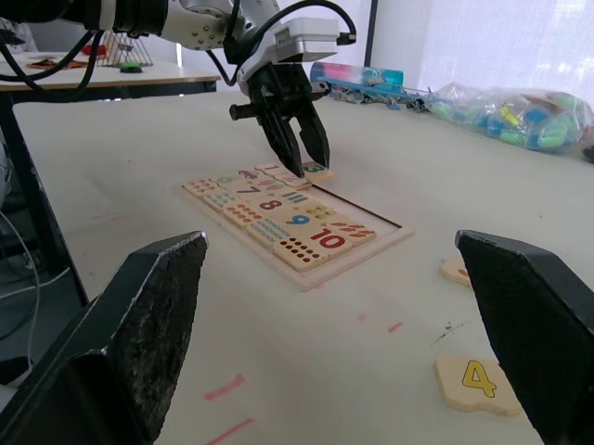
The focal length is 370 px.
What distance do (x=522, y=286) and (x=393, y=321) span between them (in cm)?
14.5

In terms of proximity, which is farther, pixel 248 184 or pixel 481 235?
pixel 248 184

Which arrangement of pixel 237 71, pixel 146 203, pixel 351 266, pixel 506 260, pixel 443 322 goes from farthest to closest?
pixel 237 71 > pixel 146 203 > pixel 351 266 > pixel 443 322 > pixel 506 260

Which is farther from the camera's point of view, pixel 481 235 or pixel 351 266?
pixel 351 266

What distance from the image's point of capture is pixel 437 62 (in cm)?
92.0

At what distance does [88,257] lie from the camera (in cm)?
25.4

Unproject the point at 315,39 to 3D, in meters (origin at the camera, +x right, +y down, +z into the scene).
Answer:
(0.015, -0.151, 0.295)

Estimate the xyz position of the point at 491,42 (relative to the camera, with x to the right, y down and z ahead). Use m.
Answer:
(0.444, -0.412, 0.812)

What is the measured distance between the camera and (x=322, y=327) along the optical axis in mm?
203

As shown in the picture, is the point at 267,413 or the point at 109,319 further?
the point at 267,413

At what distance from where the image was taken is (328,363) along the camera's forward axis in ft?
0.594

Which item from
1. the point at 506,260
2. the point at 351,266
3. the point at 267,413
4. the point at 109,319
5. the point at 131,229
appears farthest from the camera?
the point at 131,229

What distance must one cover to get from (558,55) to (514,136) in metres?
0.319

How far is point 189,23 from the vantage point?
1.134 feet

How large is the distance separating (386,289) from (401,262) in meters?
0.036

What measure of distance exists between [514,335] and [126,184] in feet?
1.213

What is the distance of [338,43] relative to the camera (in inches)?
12.58

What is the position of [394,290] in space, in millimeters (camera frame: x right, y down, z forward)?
(64, 45, 236)

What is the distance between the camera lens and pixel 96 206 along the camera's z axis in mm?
323

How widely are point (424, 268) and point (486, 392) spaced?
10.2 cm

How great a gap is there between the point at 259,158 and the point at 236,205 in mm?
132

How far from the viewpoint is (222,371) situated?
6.87 inches

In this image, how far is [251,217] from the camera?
1.006 ft
